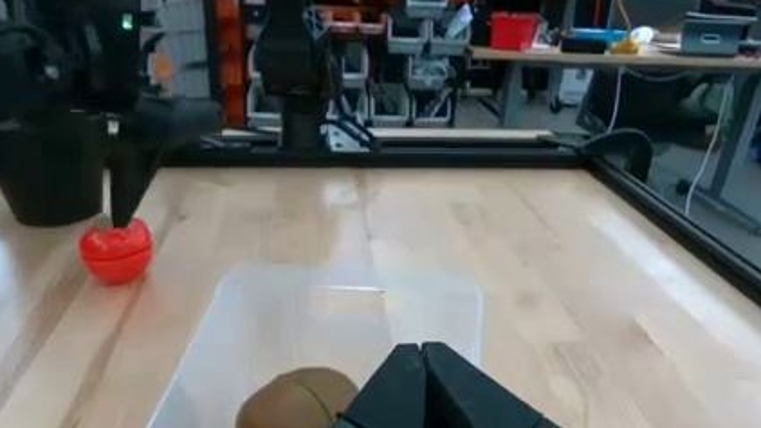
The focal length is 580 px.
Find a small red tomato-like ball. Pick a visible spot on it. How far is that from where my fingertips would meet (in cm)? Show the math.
Where the fingertips would meet: at (418, 364), depth ≈ 10.9 cm
Small red tomato-like ball: at (116, 248), depth ≈ 44.1 cm
Ahead = object depth − fingertip depth = 44.1 − 10.9 = 33.2 cm
Right of the fingertips ≈ -19.7 cm
Down from the fingertips ≈ -3.1 cm
Straight-line distance = √(ahead² + right² + down²) = √(33.2² + (-19.7)² + (-3.1)²) = 38.7 cm
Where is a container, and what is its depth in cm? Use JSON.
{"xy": [293, 316], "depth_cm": 43.2}
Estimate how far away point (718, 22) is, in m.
2.250
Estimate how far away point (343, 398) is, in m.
0.293
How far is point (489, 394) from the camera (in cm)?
8.0
